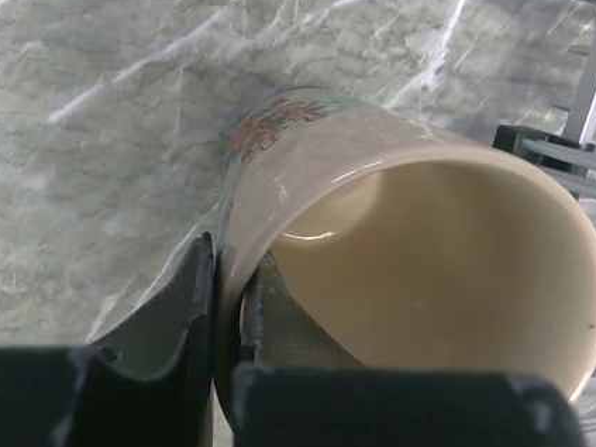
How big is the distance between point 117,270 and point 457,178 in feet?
0.499

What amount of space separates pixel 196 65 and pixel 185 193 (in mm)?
57

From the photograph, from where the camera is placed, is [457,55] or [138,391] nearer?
[138,391]

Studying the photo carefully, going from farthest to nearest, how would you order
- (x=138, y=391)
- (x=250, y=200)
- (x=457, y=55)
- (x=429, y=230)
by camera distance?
(x=457, y=55)
(x=429, y=230)
(x=250, y=200)
(x=138, y=391)

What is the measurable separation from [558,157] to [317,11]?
0.117 meters

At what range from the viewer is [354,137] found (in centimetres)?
12.7

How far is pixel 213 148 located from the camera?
9.44 inches

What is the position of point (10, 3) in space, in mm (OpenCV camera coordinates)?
(-103, -79, 185)

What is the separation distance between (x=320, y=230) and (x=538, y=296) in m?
0.094

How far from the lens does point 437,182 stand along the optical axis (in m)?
0.186

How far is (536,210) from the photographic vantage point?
13.6 centimetres

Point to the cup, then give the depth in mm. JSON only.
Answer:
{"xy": [419, 229], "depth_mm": 198}

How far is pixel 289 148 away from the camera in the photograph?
14.1cm

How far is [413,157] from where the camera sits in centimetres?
11.1

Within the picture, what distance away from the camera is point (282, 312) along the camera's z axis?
9.7cm

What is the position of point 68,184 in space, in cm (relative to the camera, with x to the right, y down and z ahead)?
(-9.4, -1.6, 22.0)

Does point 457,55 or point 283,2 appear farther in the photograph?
point 457,55

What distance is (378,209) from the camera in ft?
0.710
